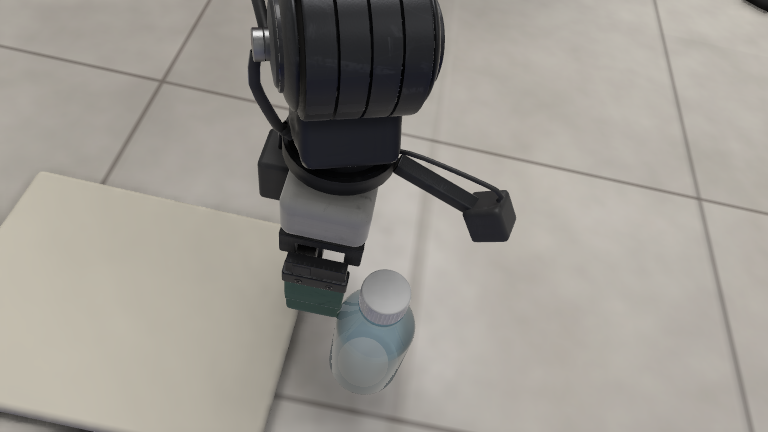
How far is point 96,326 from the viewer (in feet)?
1.377

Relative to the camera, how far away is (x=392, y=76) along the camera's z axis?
0.792 feet

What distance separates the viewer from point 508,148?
0.606 metres

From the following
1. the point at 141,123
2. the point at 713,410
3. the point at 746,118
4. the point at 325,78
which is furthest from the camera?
the point at 746,118

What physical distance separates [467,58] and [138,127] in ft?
1.284

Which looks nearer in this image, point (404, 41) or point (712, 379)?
point (404, 41)

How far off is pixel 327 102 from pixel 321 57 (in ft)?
0.073

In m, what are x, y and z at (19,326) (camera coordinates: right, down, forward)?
(-0.275, 0.083, 0.411)

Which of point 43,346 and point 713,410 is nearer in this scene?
point 43,346

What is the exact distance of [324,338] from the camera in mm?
453

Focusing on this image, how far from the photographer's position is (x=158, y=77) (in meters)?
0.590

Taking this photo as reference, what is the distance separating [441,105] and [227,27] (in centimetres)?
27.2

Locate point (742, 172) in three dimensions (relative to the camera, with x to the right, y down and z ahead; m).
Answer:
(0.420, -0.051, 0.640)

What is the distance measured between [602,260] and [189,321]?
1.270 feet

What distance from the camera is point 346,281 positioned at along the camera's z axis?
34.2cm

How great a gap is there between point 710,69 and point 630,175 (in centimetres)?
26.7

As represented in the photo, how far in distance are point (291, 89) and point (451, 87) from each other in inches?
17.09

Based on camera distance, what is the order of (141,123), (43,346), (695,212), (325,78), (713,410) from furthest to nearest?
(695,212) > (141,123) > (713,410) > (43,346) > (325,78)

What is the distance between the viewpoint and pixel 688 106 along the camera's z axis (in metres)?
0.694

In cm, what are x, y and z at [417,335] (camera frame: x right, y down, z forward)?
(2.9, 10.2, 46.7)

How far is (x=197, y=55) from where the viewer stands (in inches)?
24.29

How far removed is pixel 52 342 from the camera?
408mm

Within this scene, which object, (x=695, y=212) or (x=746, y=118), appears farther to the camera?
(x=746, y=118)
